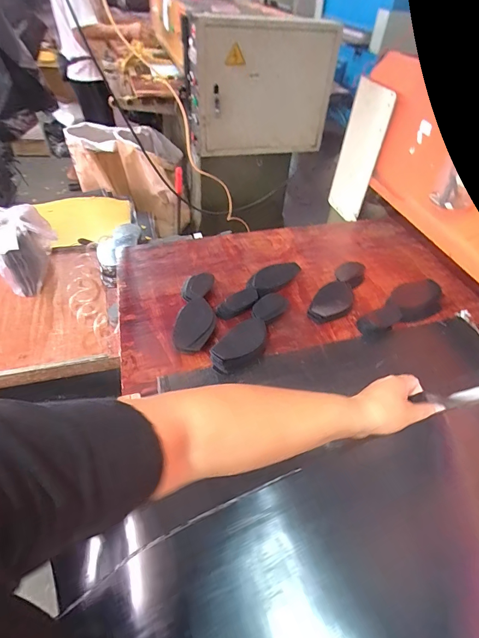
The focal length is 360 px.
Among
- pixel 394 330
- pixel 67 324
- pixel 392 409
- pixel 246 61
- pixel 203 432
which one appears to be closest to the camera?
pixel 203 432

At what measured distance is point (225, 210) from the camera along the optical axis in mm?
1833

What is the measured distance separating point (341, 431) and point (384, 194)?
73.8 centimetres

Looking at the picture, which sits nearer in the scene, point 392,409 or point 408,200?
point 392,409

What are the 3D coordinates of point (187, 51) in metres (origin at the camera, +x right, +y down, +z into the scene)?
(-0.214, -1.104, 1.466)

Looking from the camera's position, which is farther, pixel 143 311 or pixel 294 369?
pixel 143 311

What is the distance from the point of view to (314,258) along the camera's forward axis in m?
0.838

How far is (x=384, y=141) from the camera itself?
0.869 metres

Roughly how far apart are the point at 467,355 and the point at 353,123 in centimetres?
67.8

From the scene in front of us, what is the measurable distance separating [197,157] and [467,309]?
145.5 centimetres

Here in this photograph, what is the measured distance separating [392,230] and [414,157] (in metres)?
0.193

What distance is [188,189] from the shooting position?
2116mm

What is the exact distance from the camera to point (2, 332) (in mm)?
928

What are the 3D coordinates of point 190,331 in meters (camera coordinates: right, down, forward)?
(-0.086, 0.022, 0.630)

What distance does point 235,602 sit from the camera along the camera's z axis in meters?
0.327

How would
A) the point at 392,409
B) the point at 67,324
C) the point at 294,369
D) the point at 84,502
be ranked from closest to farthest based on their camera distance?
the point at 84,502, the point at 392,409, the point at 294,369, the point at 67,324

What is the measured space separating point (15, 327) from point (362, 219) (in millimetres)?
973

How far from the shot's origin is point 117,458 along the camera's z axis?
0.235 m

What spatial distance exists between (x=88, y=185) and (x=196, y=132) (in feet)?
3.572

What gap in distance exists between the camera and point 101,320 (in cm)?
92.3

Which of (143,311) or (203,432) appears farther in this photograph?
(143,311)

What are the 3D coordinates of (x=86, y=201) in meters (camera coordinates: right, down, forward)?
(-0.948, -0.727, 2.222)

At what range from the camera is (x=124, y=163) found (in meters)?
2.284
